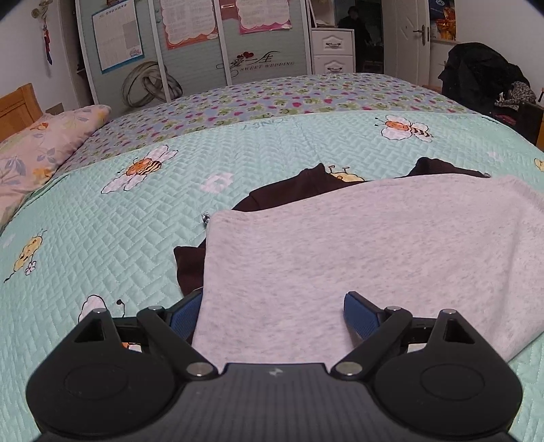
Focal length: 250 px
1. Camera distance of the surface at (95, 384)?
4.1 centimeters.
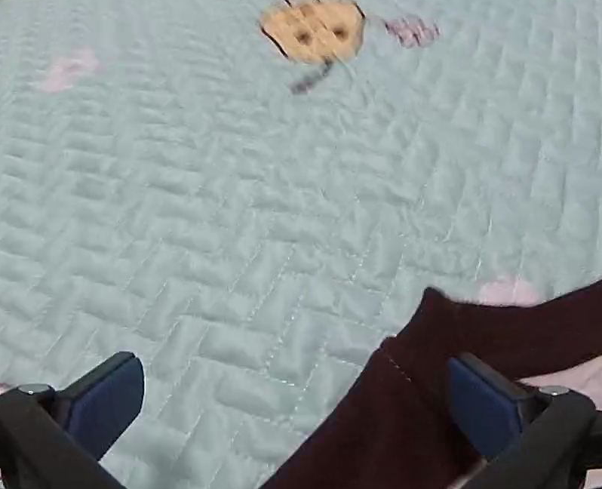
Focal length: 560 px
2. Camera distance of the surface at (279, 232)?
23.6 centimeters.
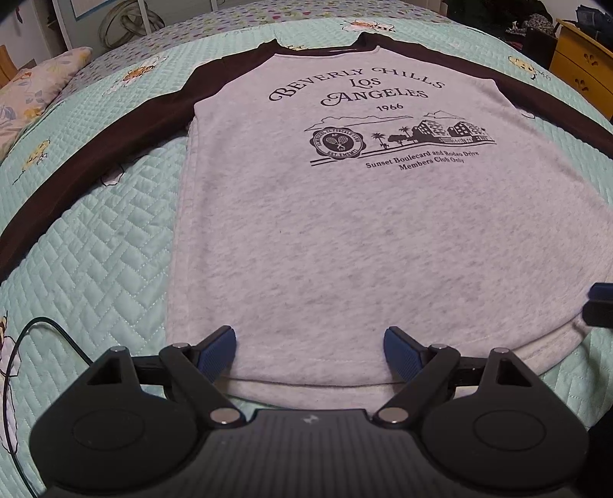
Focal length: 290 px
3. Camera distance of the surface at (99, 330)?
16.4 centimeters.
